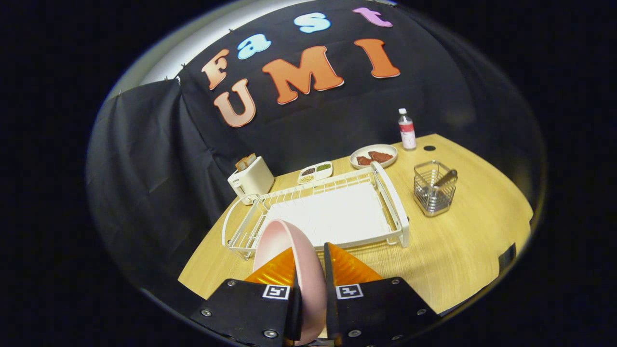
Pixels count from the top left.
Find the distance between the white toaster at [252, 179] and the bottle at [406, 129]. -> 25.4 inches
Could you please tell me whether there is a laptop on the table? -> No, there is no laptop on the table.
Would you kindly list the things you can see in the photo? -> I can see a gripper holding a curved dish, a dish rack, a toaster, a bottle, a plate of food, a divided dish, a wire basket, and large letters on a dark cloth backdrop.
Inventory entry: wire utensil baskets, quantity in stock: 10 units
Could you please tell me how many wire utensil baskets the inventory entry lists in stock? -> The inventory entry lists 10 units in stock.
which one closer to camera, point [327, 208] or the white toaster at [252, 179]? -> point [327, 208]
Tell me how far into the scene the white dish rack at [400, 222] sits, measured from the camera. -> 8.7 inches
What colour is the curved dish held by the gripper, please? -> Light pink.
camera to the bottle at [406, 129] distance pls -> 19.6 inches
